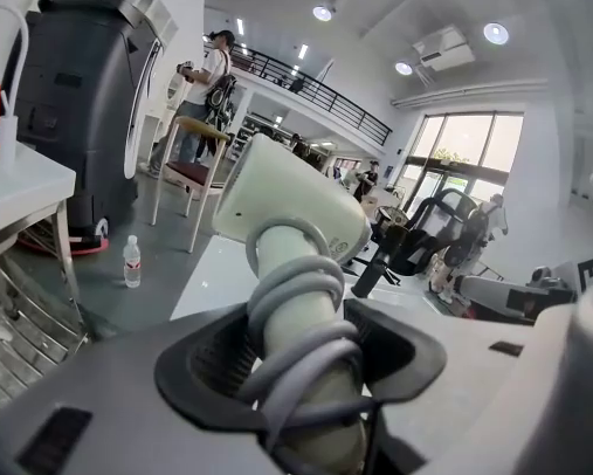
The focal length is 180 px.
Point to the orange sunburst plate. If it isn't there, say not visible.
not visible

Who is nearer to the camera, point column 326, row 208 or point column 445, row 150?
Point column 326, row 208

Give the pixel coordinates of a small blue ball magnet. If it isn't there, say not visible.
not visible

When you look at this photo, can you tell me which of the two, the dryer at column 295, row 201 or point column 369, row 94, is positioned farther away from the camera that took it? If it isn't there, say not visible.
Point column 369, row 94

